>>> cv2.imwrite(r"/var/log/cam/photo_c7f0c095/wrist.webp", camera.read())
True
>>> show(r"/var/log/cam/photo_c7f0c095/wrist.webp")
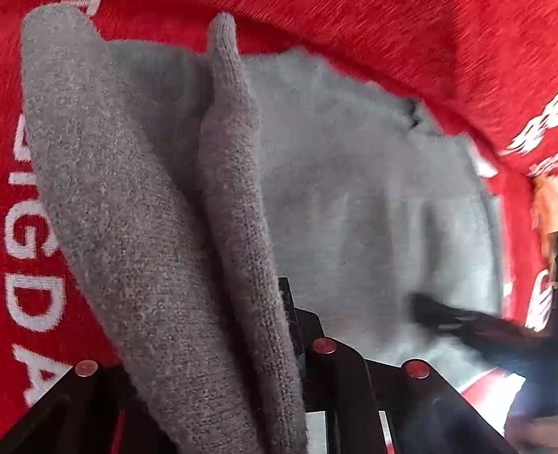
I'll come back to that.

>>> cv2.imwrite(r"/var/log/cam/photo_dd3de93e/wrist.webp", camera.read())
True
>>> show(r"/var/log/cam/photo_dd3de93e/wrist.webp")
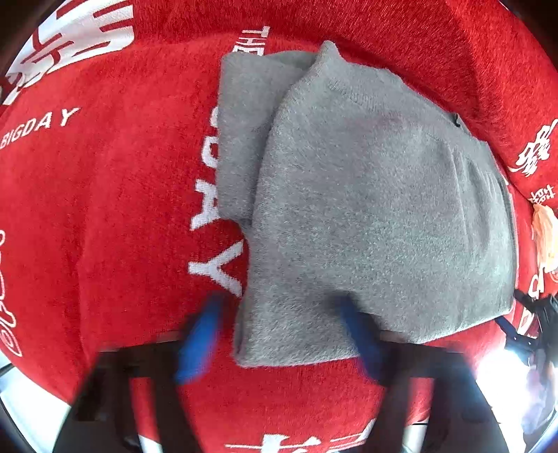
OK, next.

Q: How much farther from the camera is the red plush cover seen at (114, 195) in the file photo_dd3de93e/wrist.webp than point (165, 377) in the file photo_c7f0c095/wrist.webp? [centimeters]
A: 5.9
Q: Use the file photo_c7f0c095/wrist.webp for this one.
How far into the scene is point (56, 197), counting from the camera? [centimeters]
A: 6.5
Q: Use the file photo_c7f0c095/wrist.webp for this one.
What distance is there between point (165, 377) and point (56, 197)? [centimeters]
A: 5.7
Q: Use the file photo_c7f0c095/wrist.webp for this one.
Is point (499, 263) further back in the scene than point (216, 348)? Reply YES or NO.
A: YES.
